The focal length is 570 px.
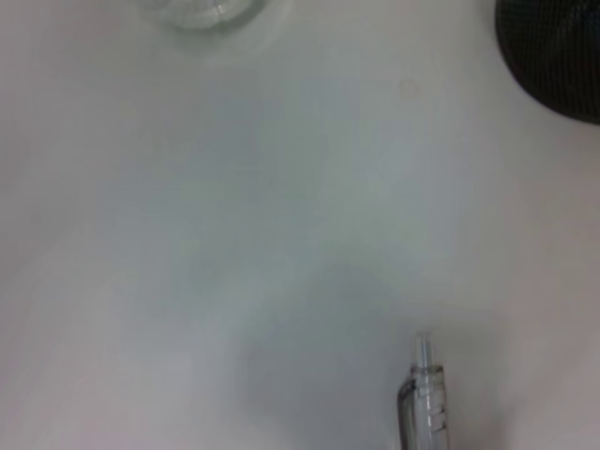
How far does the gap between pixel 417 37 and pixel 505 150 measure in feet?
0.17

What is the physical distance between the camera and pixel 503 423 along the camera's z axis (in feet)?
0.63

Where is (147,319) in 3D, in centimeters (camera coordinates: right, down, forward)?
(-5.5, 3.3, 19.9)

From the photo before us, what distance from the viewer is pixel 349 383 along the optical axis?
19.4 cm

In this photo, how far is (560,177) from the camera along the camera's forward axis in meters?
0.20

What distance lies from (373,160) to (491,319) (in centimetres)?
6.8

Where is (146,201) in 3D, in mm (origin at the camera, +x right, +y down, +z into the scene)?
(-57, -9, 204)

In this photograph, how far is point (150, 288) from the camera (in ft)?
0.66

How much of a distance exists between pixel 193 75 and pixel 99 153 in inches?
1.74

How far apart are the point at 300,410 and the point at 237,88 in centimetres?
11.6

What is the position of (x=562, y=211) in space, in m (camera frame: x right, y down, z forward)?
(0.089, -0.005, 0.199)

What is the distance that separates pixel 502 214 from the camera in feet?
0.66

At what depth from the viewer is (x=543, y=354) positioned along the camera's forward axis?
0.634ft

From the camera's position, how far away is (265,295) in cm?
19.9

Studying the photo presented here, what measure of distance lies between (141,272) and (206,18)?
3.81 inches

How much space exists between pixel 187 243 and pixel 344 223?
0.06m

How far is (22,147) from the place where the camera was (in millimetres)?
208

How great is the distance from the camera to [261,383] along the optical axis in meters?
0.20
